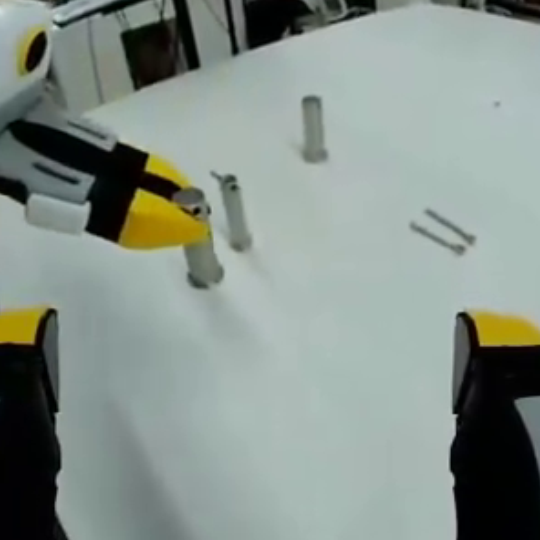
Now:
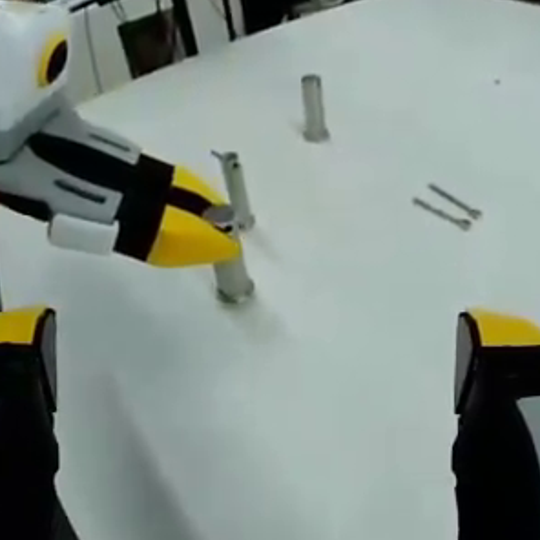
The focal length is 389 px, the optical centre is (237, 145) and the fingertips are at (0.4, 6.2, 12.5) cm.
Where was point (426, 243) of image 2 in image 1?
[421, 267]
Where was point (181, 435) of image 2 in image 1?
[176, 441]
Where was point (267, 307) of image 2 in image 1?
[262, 321]
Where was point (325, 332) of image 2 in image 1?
[320, 350]
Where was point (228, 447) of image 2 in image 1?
[222, 455]
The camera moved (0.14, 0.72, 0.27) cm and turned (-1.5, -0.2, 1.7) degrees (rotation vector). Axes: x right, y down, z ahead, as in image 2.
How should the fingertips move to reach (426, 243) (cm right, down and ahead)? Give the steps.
Match in image 1: (421, 267)
Lens distortion: too large to triangulate
Depth ≈ 24.4 cm
Right of the camera ≈ 13.2 cm
Down from the camera ≈ 6.8 cm
From the fingertips = (right, down, depth) - fingertips = (13.2, 6.8, 24.4) - (0.4, 6.2, 12.5) = (12.8, 0.6, 11.9) cm
Between the fingers? no
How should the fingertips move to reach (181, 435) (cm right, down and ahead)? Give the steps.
Match in image 1: (176, 441)
Lens distortion: too large to triangulate
Depth ≈ 16.2 cm
Right of the camera ≈ -3.0 cm
Down from the camera ≈ 15.3 cm
From the fingertips = (right, down, depth) - fingertips = (-3.0, 15.3, 16.2) - (0.4, 6.2, 12.5) = (-3.4, 9.1, 3.7) cm
Between the fingers? no
